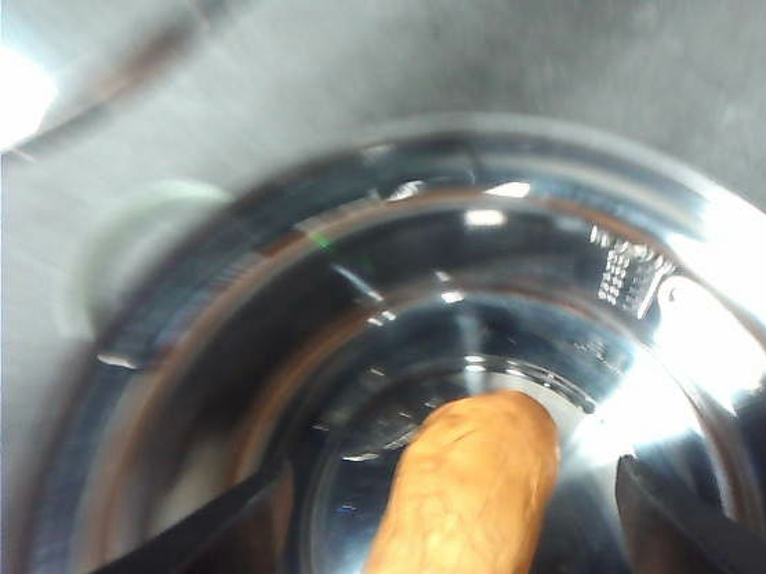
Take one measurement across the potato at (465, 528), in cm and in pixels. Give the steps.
Actual size ≈ 4.7 cm
Edges: (388, 503), (534, 550)
Size in the image = √((534 - 388)² + (550 - 503)²) = 153 px
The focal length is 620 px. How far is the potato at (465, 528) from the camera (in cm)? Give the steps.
Distance = focal length · actual size / size in the image = 620 · 4.7 / 153 = 19.0 cm
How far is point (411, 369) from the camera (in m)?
0.27
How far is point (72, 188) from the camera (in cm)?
37.2
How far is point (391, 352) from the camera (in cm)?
26.0
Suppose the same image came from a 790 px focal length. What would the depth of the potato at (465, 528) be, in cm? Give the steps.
Distance = focal length · actual size / size in the image = 790 · 4.7 / 153 = 24.3 cm
